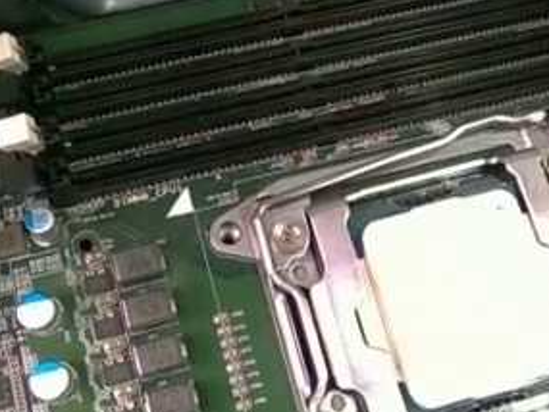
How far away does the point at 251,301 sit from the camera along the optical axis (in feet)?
0.571

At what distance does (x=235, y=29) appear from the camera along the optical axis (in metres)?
0.189

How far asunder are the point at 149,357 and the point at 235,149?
0.173 ft

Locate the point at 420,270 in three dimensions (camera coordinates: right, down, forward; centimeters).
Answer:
(3.3, 1.4, 17.1)

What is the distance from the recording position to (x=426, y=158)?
0.605ft

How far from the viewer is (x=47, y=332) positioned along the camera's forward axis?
16.5 centimetres

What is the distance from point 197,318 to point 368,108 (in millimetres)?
65

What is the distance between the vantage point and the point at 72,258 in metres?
0.173

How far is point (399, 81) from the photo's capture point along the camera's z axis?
0.625ft

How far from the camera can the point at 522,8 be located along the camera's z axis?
197mm

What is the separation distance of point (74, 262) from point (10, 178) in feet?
0.081

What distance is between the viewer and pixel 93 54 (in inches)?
7.24

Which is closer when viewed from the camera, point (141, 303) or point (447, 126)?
point (141, 303)

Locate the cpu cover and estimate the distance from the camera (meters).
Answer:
(320, 276), 0.173 meters

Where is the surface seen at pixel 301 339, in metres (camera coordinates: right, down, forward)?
(0.006, 0.029, 0.170)

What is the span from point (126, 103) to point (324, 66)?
5.0cm
